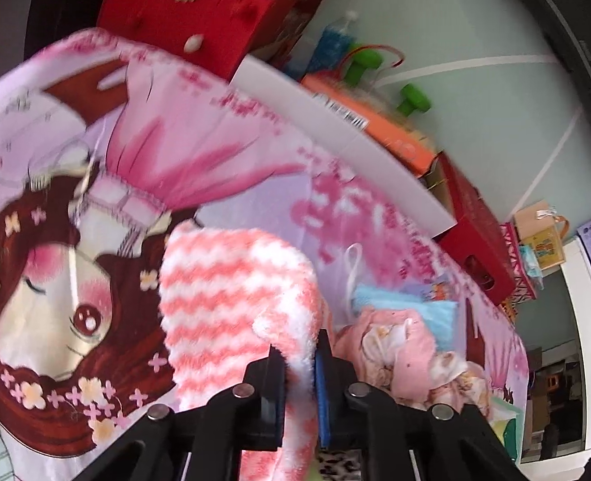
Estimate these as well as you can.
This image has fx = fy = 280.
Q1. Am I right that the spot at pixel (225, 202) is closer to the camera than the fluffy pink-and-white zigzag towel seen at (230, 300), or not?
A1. no

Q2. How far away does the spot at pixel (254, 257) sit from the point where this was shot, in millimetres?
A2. 143 mm

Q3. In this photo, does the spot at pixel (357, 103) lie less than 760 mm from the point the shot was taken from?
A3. yes

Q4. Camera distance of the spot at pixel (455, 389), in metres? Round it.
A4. 0.10 m

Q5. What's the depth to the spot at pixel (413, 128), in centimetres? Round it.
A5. 44 cm

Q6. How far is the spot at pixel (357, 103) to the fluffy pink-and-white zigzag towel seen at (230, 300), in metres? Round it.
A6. 0.37 m

